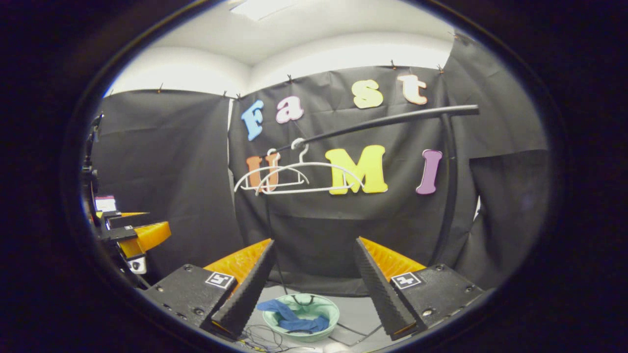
the spot at pixel (x=267, y=174) depth: 1123 millimeters
farther from viewpoint the spot at pixel (x=239, y=83) vs the spot at pixel (x=271, y=293): the spot at pixel (x=239, y=83)
farther of the spot at pixel (x=248, y=162) and the spot at pixel (x=316, y=102): the spot at pixel (x=248, y=162)
the spot at pixel (x=274, y=223) distance from viewpoint: 1102 millimeters
measured depth of the spot at pixel (x=295, y=174): 1030 millimeters
the spot at pixel (x=239, y=83) distance from the spot at pixel (x=271, y=293): 2657 millimeters
